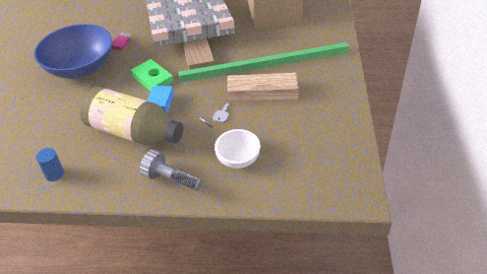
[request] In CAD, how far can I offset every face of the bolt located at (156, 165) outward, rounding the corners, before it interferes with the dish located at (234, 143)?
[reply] ~4.2 cm
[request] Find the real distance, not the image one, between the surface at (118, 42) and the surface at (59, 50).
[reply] ~10.3 cm
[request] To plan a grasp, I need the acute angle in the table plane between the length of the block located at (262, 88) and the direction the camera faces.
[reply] ~89°
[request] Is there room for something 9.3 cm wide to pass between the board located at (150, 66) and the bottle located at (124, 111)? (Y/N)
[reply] N
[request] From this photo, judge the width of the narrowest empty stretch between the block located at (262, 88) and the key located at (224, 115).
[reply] ~0.5 cm
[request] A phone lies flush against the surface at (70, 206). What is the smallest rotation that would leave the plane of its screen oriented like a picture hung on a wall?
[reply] ~89°
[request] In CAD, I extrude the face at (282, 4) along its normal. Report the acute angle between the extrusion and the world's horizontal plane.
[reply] ~0°
